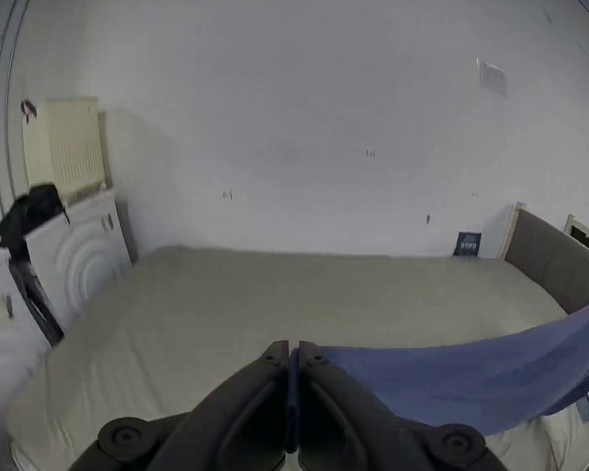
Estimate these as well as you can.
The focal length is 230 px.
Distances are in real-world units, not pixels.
distance the spot at pixel (142,349) to the spot at pixel (364,46) - 135.6 cm.
measured depth of the spot at pixel (240,110) - 89.8 cm.
the spot at pixel (142,349)-the spot at pixel (452,237) closer to camera - The spot at pixel (142,349).
the spot at pixel (185,368) or the spot at pixel (364,46) in front - The spot at pixel (185,368).
less depth (the spot at pixel (357,242) vs the spot at pixel (364,309)) - The spot at pixel (364,309).
range the spot at pixel (364,309) to the spot at pixel (357,242) - 45.1 cm.
